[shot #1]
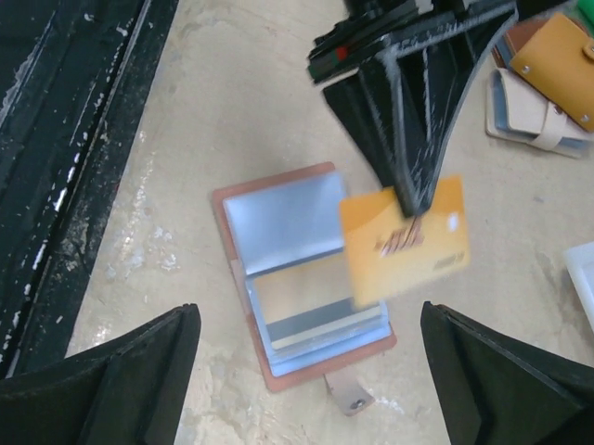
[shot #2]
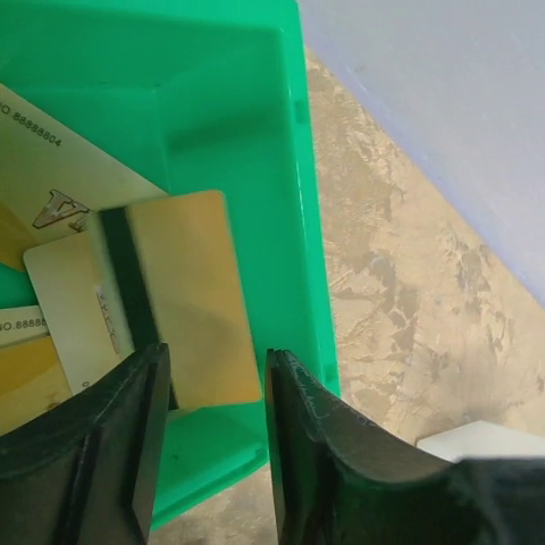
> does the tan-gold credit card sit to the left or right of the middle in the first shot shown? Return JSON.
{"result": "right"}
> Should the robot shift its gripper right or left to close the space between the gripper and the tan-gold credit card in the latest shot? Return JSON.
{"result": "left"}
